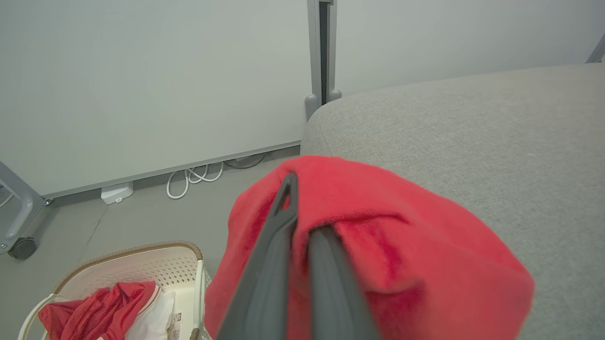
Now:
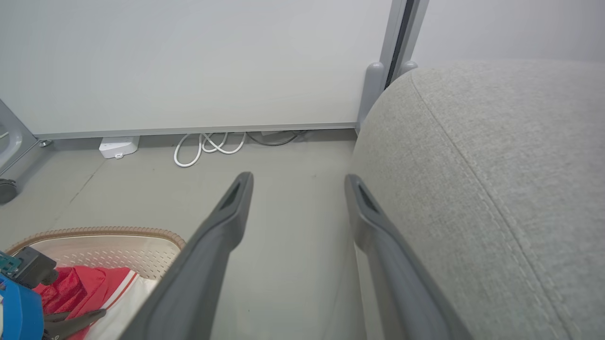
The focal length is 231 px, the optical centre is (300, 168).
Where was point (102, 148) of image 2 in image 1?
[103, 196]
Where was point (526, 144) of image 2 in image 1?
[358, 146]
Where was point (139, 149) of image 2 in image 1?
[135, 191]
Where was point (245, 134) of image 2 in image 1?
[222, 163]
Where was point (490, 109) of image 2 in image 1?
[349, 130]
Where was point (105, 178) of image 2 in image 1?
[111, 221]
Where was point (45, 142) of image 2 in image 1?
[48, 201]
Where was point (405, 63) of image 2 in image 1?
[332, 91]
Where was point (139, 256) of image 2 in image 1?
[160, 266]
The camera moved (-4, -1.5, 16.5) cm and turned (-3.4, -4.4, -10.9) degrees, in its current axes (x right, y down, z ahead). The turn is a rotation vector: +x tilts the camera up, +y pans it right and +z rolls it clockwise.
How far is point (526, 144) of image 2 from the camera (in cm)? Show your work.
In image 1: (358, 146)
Lens distortion: too large to triangulate
Depth by eye ≈ 14.8 cm
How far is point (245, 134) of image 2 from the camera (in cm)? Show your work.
In image 1: (222, 163)
Lens distortion: small
Corrected for the turn = (222, 163) rotated by (3.4, 4.4, 10.9) degrees = (244, 137)
Disparity in y = 137 - 134 = 3 px, too small to triangulate
Depth by eye ≈ 70.7 cm
